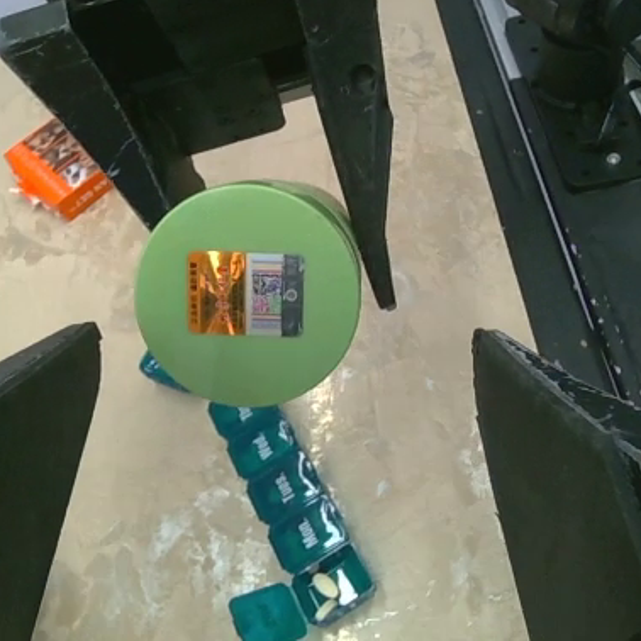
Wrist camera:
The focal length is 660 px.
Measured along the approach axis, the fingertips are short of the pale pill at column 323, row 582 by 0.015 m.
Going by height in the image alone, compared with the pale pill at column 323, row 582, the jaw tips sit higher.
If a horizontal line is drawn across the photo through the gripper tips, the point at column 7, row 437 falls below it.
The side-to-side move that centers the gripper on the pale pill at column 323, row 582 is 0.009 m right.
